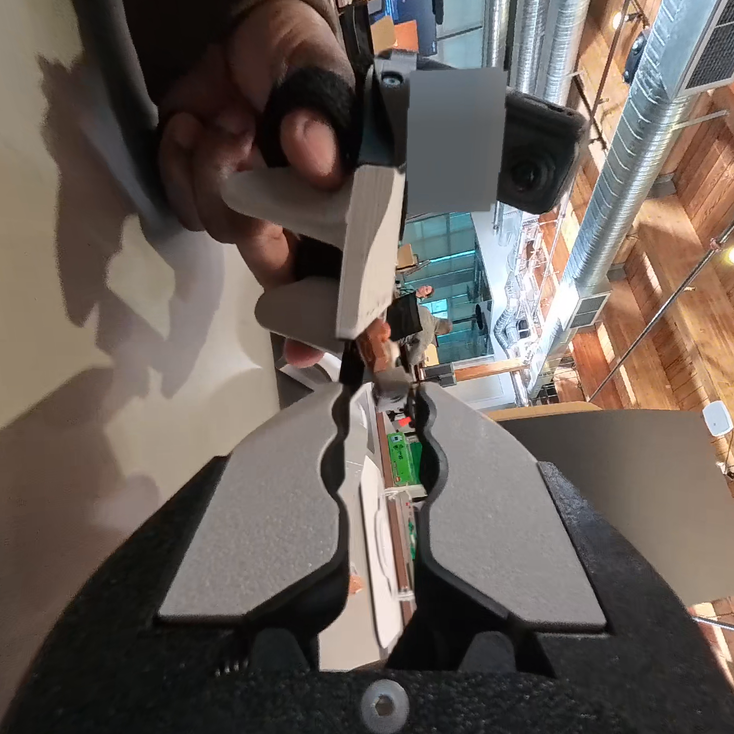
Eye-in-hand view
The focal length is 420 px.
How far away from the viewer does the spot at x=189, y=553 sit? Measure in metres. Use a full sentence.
Measured from the camera, the spot at x=189, y=553 is 0.070 m away.

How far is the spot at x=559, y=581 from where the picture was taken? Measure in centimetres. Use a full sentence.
The camera sees the spot at x=559, y=581 at a depth of 6.5 cm.

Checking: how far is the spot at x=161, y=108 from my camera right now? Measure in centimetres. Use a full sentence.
In camera coordinates, the spot at x=161, y=108 has a depth of 20.6 cm.

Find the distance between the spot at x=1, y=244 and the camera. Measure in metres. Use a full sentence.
From where the picture was taken, the spot at x=1, y=244 is about 0.125 m away.

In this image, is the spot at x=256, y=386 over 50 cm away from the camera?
no

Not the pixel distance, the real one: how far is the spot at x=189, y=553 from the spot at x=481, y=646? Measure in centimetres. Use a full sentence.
The spot at x=189, y=553 and the spot at x=481, y=646 sit about 5.0 cm from each other.

